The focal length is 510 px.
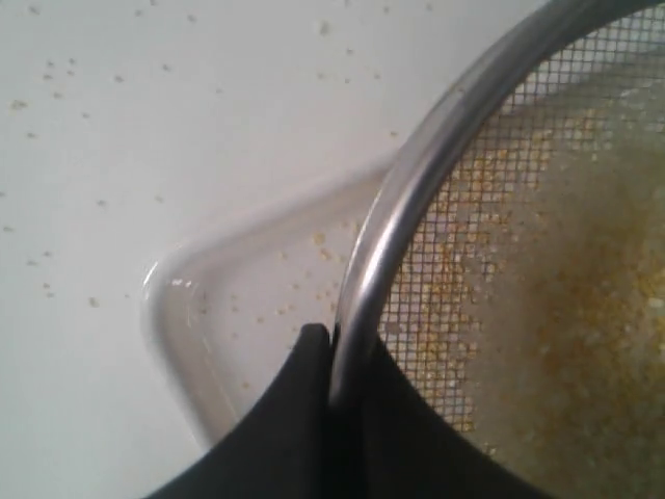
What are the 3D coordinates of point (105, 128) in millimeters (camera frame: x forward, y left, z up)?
(175, 77, 33)

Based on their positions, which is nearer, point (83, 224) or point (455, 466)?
point (455, 466)

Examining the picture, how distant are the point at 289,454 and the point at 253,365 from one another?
0.423 feet

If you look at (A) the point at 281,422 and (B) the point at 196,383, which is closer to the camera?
(A) the point at 281,422

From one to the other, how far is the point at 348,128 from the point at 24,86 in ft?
0.357

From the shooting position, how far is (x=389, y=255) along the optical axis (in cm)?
8.6

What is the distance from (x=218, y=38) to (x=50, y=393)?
140 millimetres

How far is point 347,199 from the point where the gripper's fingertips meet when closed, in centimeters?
7.8

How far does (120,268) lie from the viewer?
18.3 centimetres

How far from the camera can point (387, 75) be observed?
185mm

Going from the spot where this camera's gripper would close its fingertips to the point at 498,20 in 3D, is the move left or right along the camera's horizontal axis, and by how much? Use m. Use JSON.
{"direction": "right", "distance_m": 0.059}

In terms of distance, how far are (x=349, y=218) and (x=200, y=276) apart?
5.8 centimetres

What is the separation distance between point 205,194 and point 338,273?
5.6cm

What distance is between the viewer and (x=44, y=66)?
17.0 cm

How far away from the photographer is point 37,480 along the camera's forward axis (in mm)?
190

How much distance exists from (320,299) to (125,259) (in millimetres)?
71

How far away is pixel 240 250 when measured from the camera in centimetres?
18.5

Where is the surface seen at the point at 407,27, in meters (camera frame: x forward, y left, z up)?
(0.184, -0.027, 0.071)

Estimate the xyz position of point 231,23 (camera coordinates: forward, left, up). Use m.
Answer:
(0.176, 0.034, 0.069)

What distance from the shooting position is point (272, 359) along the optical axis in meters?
0.194

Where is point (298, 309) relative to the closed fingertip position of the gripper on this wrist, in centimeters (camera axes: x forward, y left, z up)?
(7.2, 1.4, 0.1)

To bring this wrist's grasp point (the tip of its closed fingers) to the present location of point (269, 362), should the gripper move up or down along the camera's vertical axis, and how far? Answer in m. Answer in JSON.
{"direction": "down", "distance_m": 0.020}

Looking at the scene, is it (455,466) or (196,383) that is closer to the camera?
(455,466)

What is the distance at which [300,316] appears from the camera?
0.630 ft

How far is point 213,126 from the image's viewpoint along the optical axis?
18.0cm
